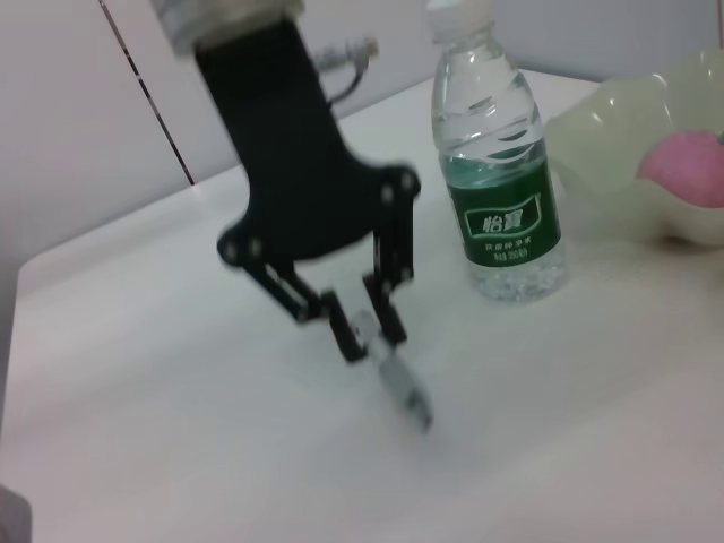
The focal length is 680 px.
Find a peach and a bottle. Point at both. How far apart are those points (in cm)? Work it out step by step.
Peach: pixel (684, 169), depth ≈ 38.6 cm
Bottle: pixel (494, 170), depth ≈ 36.9 cm
Offset in the image plane ≈ 10.9 cm
Depth offset = 38.6 − 36.9 = 1.7 cm
Straight-line distance = √(offset in the image plane² + depth offset²) = √(10.9² + 1.7²) = 11.0 cm
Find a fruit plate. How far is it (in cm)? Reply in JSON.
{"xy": [622, 136], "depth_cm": 50.8}
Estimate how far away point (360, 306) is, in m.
0.472
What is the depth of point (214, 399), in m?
0.430
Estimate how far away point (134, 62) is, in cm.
75.4
